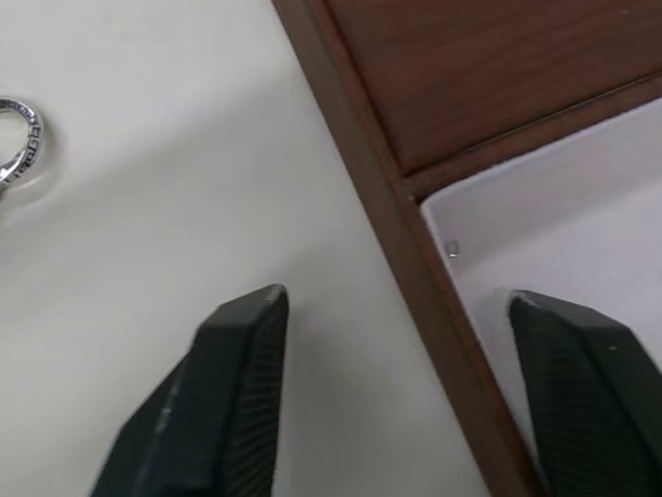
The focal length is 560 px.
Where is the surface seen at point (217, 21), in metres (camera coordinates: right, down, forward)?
(-0.025, -0.050, 0.124)

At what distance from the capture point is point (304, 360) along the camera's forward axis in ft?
0.361

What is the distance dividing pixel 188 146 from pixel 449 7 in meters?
0.059

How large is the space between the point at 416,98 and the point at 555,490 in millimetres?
65

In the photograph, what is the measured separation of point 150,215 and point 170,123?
0.067 feet

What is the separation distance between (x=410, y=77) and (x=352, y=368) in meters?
0.056

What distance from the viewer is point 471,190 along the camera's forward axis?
114 millimetres

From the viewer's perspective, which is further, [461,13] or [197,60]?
[197,60]

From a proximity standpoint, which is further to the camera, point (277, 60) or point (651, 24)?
point (277, 60)

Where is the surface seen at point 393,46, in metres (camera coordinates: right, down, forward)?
(0.011, -0.034, 0.094)

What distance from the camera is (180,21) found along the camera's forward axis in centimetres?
12.3

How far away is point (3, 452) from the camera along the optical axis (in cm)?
10.6

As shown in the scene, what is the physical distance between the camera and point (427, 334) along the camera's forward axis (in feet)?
0.335

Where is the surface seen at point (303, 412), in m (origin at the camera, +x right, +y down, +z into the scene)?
(-0.005, 0.032, 0.107)

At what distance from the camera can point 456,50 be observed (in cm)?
9.5

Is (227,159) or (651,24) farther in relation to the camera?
(227,159)

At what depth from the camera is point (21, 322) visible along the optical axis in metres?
0.111

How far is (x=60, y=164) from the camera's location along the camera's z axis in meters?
0.116

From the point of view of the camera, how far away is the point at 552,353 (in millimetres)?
80

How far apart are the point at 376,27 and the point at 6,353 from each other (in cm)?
9.4

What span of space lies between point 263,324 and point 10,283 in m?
0.064
